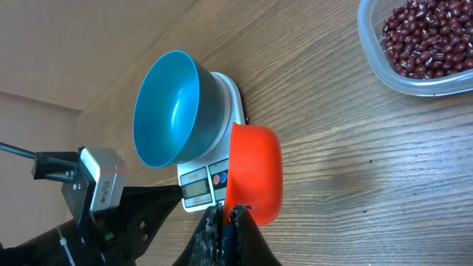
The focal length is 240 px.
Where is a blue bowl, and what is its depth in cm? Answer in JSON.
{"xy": [178, 115], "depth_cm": 41.3}
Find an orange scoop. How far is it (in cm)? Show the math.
Pixel: (255, 168)
Opposite edges: (228, 172), (281, 177)
Size in pixels = √((281 − 228)² + (177 − 172)²) = 53 px
True size ≈ 2.8 cm
Distance from the camera = focal length × true size ÷ size in pixels = 240 × 2.8 ÷ 53 = 12.7 cm
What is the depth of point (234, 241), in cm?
7.1
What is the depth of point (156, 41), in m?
0.621
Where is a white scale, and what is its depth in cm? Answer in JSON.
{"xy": [202, 173], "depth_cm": 37.9}
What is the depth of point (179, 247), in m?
0.418
